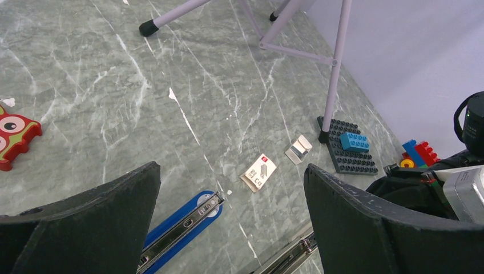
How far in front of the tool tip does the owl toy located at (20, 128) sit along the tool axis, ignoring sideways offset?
About 2.7 inches.

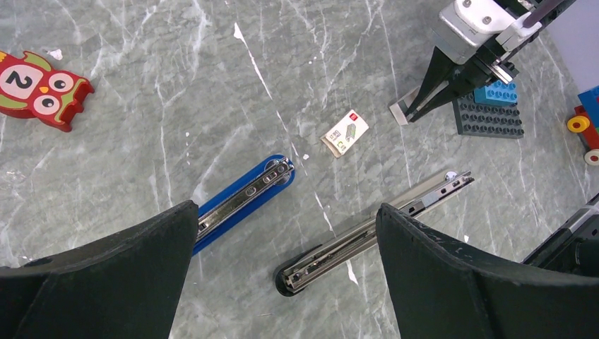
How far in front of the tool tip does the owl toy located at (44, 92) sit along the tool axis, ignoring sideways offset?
About 5.1 inches.

